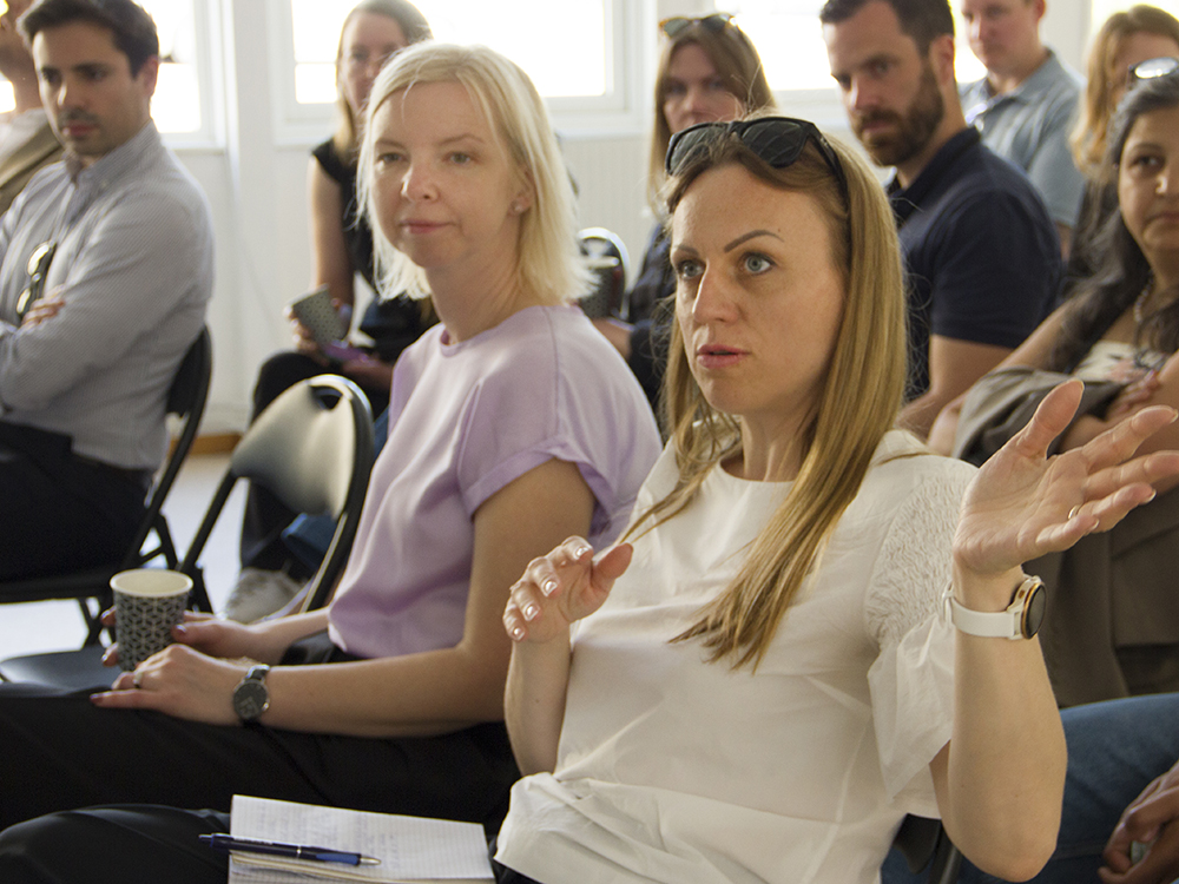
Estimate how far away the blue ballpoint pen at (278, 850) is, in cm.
116.1
